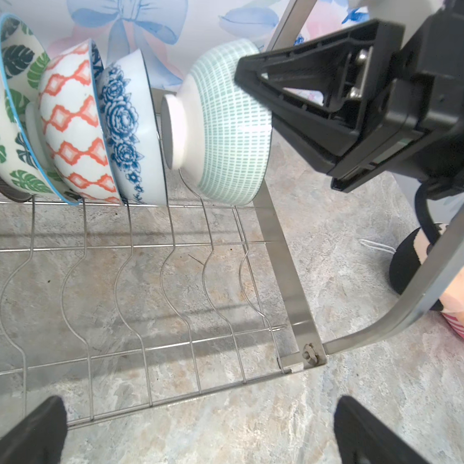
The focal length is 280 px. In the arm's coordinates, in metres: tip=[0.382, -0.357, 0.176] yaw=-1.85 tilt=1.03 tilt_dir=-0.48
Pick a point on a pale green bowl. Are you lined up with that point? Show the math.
Pale green bowl: at (225, 123)
Where the gripper would land if lowered straight down: (138, 420)
Error right in the image: about 0.019 m
Error up in the image: about 0.153 m
Image right, in the arm's axes = (cos(yaw), sin(yaw)) = (cos(-1.85), sin(-1.85)) = (-0.276, -0.961)
Image up, in the arm's axes = (-sin(yaw), cos(yaw)) = (0.961, -0.276)
Move = error right * image right + error up * image up = 0.019 * (-0.276, -0.961) + 0.153 * (0.961, -0.276) = (0.142, -0.060) m
New position = tip + move = (0.382, -0.357) + (0.142, -0.060) = (0.524, -0.417) m
Distance to move = sqrt(0.142^2 + (-0.060)^2) = 0.154 m
Lined up (within 0.02 m)? 0.154 >= 0.02, so no
